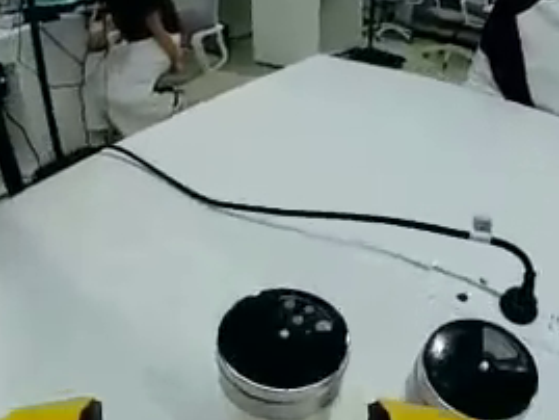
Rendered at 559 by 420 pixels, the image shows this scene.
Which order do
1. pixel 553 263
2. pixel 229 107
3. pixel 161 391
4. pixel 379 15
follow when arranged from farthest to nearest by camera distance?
1. pixel 379 15
2. pixel 229 107
3. pixel 553 263
4. pixel 161 391

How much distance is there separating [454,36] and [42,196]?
13.409 feet

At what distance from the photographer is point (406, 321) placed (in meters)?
0.329

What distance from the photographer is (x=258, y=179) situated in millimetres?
503

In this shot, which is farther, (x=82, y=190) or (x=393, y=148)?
(x=393, y=148)

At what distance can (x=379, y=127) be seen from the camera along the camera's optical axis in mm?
634

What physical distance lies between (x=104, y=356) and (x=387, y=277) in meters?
0.241

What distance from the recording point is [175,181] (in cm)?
48.4

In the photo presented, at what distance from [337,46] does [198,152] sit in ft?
11.357

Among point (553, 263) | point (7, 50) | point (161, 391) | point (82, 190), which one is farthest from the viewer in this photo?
point (7, 50)

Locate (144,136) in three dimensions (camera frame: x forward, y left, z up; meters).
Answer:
(0.605, 0.194, 0.107)

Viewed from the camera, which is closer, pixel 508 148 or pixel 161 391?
pixel 161 391

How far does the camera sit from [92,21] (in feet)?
5.793

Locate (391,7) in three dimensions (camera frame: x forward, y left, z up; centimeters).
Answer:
(409.8, -120.3, 208.2)

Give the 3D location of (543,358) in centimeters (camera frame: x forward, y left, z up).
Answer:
(29.0, -21.4, -11.7)

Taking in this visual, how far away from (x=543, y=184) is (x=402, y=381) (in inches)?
15.24

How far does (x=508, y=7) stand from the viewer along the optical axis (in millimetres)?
858

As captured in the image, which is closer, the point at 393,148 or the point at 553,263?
the point at 553,263

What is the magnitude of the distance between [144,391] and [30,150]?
2.003 m

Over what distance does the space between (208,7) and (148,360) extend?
86.70 inches

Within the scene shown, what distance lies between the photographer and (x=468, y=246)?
1.333 ft

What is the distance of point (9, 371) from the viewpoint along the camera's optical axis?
0.881 feet

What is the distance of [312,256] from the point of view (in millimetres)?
395
